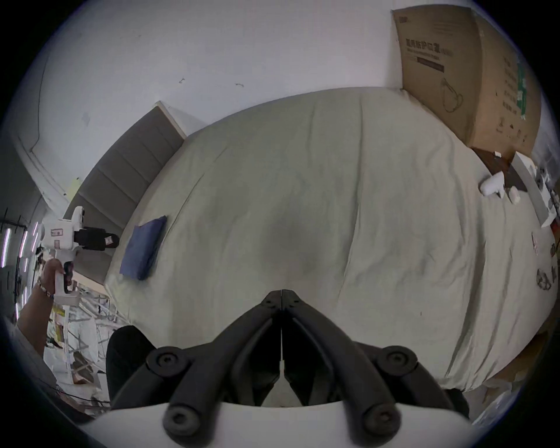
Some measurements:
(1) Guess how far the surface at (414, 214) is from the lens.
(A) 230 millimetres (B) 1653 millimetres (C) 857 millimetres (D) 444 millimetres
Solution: A
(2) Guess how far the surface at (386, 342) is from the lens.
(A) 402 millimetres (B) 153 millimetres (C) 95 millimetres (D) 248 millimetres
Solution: B
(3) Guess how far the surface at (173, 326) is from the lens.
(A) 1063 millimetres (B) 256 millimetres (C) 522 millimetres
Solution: B
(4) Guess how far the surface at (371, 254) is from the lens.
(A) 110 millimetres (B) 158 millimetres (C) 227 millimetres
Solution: C
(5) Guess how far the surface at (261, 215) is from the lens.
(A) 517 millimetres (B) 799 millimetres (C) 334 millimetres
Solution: C
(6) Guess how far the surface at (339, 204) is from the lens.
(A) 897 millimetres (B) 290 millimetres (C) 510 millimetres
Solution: B
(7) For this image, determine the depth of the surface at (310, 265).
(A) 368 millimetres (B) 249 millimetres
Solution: B
